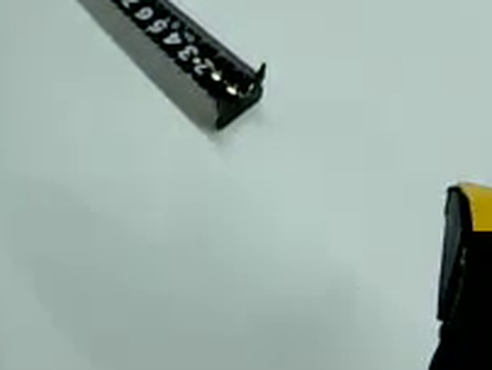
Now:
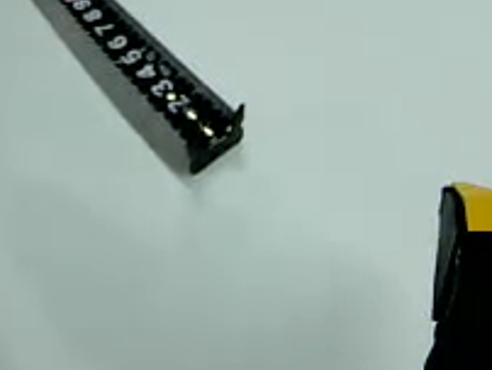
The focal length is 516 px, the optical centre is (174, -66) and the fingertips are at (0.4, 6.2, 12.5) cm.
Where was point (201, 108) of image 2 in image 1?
[224, 70]
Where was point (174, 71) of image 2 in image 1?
[198, 38]
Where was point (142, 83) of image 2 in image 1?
[169, 49]
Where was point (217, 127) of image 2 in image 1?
[240, 86]
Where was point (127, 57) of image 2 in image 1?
[154, 26]
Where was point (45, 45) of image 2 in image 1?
[70, 20]
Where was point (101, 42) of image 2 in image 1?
[128, 13]
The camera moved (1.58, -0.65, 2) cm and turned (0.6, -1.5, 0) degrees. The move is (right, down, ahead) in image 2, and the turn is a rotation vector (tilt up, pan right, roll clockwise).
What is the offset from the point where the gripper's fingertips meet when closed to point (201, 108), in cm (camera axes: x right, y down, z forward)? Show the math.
Same point in image 1: (224, 70)
Lens distortion: small
Corrected for the turn = (224, 70) rotated by (-0.6, 1.5, 0) degrees = (238, 76)
Disparity in x = 238 - 201 = 37 px
Pixels from centre = 238 - 174 = 64 px
Depth = (focal length * move right - pixels from centre * move ahead) / disparity = (516 * 1.58 - 64 * 2) / 37 = (815.28 - 128) / 37 = 687.28 / 37 = 18.6 cm
Right of the camera: about 1.0 cm
Down from the camera: about 6.5 cm
From the fingertips = (right, down, depth) - fingertips = (1.0, 6.5, 18.6) - (0.4, 6.2, 12.5) = (0.6, 0.3, 6.1) cm
If I closed now, would that point be between the fingertips? no
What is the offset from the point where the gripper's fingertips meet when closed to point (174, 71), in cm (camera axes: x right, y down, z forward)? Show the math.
Same point in image 1: (198, 38)
Lens distortion: small
Corrected for the turn = (198, 38) rotated by (-0.6, 1.5, 0) degrees = (212, 44)
Disparity in x = 212 - 174 = 38 px
Pixels from centre = 212 - 174 = 38 px
Depth = (focal length * move right - pixels from centre * move ahead) / disparity = (516 * 1.58 - 38 * 2) / 38 = (815.28 - 76) / 38 = 739.28 / 38 = 19.5 cm
Right of the camera = (x - centre x) * depth / focal length = (174 - 174) * 19.5 / 516 = 0.0 cm
Down from the camera = (y - centre y) * depth / focal length = (71 - (-66)) * 19.5 / 516 = 5.2 cm
From the fingertips = (right, down, depth) - fingertips = (0.0, 5.2, 19.5) - (0.4, 6.2, 12.5) = (-0.4, -1.0, 7.0) cm
If I closed now, would that point be between the fingertips? no
